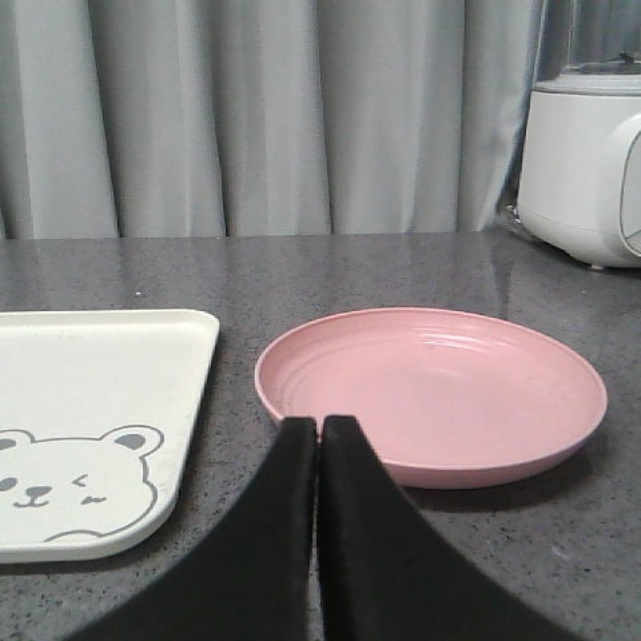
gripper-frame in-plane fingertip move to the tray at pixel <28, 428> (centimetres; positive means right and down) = [-16.2, 13.2]
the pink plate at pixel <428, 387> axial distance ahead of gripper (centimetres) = 26.2
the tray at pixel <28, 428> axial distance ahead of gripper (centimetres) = 22.6
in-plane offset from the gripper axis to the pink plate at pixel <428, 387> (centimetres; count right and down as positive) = [7.0, 12.8]
